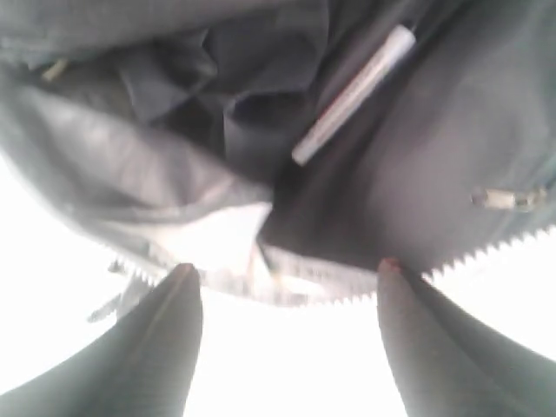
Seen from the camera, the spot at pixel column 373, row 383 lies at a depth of 244 millimetres.
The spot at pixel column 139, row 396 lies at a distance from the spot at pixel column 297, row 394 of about 212 millimetres.
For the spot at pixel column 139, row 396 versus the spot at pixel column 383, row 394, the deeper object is the spot at pixel column 383, row 394.
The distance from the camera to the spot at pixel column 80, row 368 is 72 millimetres.
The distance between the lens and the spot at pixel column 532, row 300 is 218 millimetres.
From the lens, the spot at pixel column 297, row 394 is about 262 millimetres away.
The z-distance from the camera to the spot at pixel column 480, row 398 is 60 millimetres.
